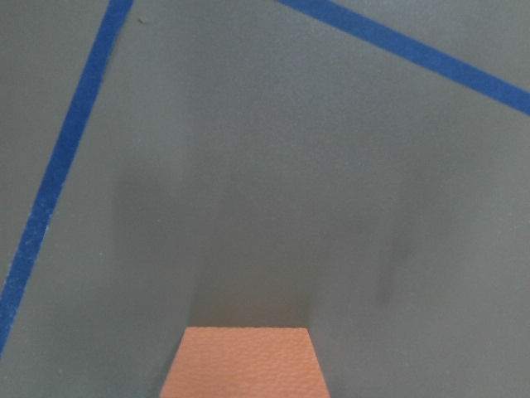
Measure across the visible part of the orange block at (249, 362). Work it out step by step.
Physical size ~ 5.9 cm
Opposite edges: (173, 362), (317, 362)
Size in the image = 317 - 173 = 144 px
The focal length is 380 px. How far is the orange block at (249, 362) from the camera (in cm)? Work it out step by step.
Distance = focal length * physical size / size in the image = 380 * 5.9 / 144 = 15.6 cm
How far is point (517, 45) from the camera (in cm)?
18.5
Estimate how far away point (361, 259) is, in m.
0.192
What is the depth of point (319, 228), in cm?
18.9
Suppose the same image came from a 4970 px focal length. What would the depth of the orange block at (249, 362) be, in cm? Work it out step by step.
Distance = focal length * physical size / size in the image = 4970 * 5.9 / 144 = 203.6 cm
